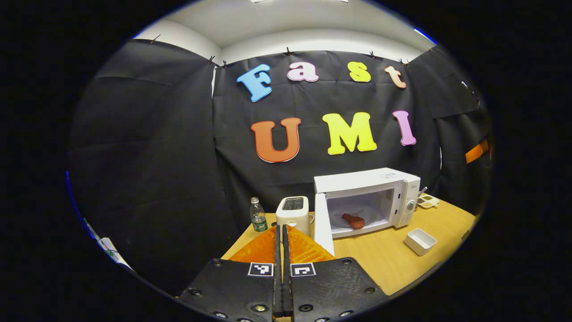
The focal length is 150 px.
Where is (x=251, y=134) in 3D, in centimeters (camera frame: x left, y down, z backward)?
(20.0, -18.8, -81.7)

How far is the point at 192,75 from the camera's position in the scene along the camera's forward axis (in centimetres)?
60.6

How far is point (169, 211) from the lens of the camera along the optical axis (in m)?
0.49

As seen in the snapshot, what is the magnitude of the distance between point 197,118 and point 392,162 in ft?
4.14

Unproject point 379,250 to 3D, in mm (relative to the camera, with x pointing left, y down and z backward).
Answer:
(-306, 323, -298)

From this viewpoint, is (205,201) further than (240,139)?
No

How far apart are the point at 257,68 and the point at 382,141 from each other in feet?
3.36

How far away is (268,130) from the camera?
81.1cm

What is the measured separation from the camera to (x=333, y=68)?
2.535 feet

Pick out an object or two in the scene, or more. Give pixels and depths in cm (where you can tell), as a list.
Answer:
- small white tray (420,241)
- toaster (292,211): 45.8 cm
- food (353,220): 46.8 cm
- microwave oven (366,199): 59.7 cm
- bottle (257,215): 46.4 cm
- table (393,264)

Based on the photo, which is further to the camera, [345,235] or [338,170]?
[338,170]

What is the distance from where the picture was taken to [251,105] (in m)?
0.82

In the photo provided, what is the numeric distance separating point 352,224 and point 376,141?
63.0 centimetres

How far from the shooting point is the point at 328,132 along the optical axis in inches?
31.68

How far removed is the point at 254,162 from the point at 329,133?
19.16 inches

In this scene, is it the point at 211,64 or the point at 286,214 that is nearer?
the point at 286,214

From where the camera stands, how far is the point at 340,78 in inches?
30.60

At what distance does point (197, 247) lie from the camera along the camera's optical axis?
0.56m
